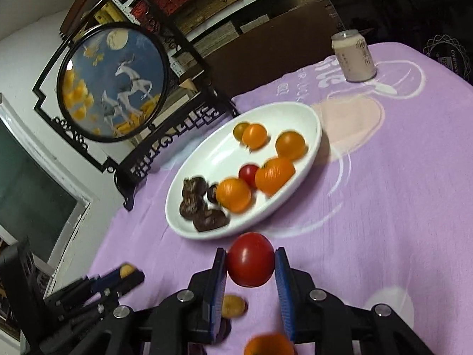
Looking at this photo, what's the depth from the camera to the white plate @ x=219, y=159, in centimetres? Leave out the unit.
37.9
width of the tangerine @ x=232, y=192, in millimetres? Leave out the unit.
42
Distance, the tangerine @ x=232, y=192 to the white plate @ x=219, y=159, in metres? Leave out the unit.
0.158
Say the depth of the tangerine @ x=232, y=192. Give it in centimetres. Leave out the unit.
23.9
